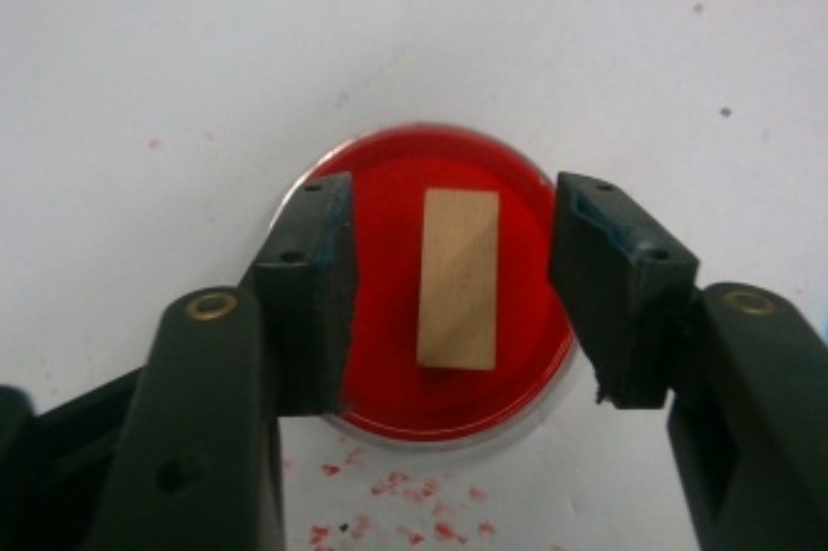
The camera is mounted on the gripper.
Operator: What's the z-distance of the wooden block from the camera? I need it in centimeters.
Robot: 10.7 cm
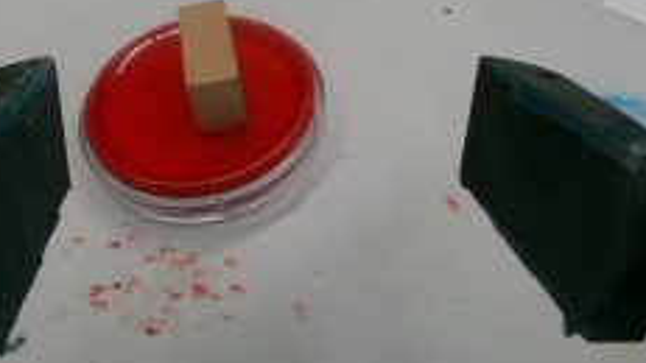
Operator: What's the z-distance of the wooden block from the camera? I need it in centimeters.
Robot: 17.9 cm
